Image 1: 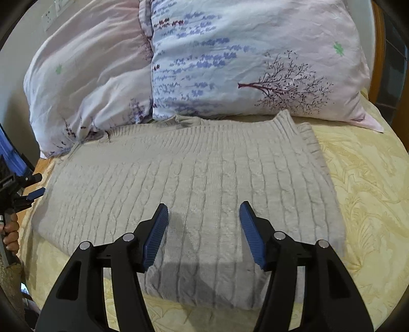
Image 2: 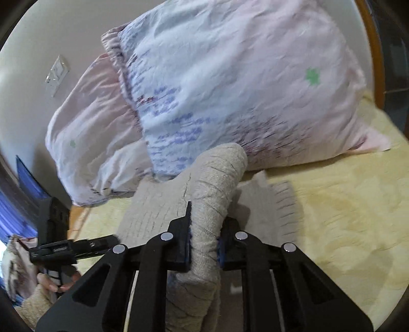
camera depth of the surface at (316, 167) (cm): 19.3
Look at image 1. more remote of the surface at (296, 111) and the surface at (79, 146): surface at (79, 146)
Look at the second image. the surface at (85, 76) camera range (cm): 23.0
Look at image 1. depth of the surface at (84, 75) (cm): 20.0
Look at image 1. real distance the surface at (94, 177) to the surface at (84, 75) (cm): 20.5
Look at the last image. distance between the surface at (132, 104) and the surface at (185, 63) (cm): 14.8
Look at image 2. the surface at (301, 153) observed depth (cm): 18.3
